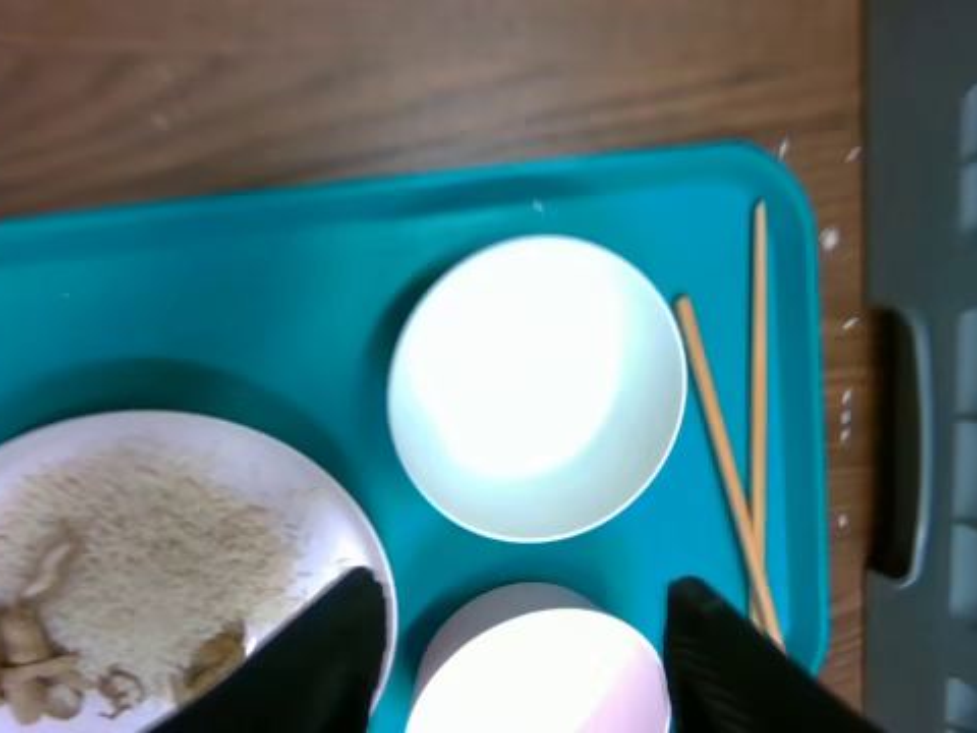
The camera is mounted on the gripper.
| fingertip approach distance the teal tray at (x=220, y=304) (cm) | 17.3 |
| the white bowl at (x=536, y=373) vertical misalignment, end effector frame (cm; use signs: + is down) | 6.1 |
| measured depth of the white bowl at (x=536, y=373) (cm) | 29.8 |
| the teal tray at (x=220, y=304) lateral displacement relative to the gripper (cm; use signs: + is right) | -12.0 |
